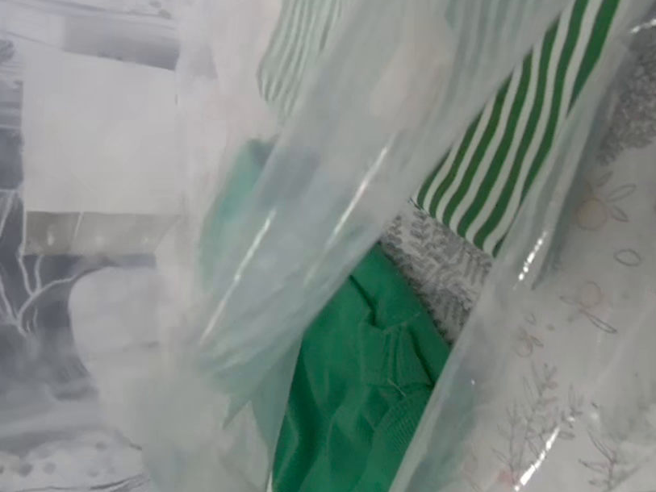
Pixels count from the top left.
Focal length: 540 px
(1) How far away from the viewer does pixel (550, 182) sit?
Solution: Roughly 0.180 meters.
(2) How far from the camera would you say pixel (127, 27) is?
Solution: Roughly 0.663 meters.
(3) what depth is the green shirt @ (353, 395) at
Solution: Roughly 0.288 meters.
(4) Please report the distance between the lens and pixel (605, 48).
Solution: Roughly 0.161 meters.
